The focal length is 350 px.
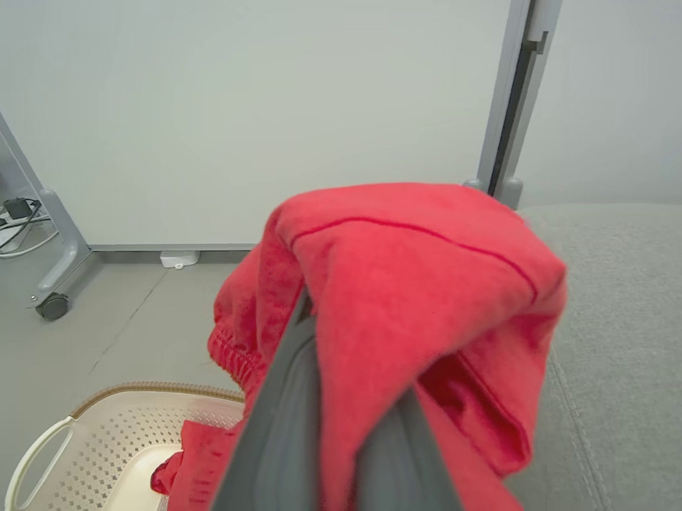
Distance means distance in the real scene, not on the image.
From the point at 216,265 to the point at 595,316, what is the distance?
2.687ft

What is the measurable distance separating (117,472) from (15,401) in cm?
31.8

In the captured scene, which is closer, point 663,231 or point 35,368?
point 663,231

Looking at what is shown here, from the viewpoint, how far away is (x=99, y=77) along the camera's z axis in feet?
1.99

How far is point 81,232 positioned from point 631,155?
1.23 meters

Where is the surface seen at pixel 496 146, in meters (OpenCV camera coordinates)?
(0.296, -0.208, 0.655)

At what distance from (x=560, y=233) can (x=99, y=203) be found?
35.69 inches

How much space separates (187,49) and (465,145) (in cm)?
52.3

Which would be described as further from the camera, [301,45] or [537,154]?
[537,154]

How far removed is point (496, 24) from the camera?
0.53m

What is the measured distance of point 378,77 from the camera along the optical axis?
1.929 feet

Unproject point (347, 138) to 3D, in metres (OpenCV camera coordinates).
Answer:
(0.012, -0.223, 0.658)

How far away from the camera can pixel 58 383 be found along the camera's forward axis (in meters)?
0.65

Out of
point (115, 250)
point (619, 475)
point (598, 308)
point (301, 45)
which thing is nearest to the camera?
point (619, 475)

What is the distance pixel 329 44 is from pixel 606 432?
0.61 metres

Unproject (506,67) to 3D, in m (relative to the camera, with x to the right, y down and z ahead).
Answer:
(0.275, -0.314, 0.566)

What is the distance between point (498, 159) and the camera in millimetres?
681

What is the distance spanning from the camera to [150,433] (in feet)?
1.70

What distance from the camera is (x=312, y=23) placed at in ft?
1.78

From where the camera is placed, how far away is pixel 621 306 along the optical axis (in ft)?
0.91

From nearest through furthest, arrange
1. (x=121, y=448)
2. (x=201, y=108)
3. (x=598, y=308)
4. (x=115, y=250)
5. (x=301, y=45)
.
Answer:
(x=598, y=308)
(x=121, y=448)
(x=301, y=45)
(x=201, y=108)
(x=115, y=250)

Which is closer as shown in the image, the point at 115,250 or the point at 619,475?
the point at 619,475

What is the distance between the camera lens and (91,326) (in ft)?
2.49
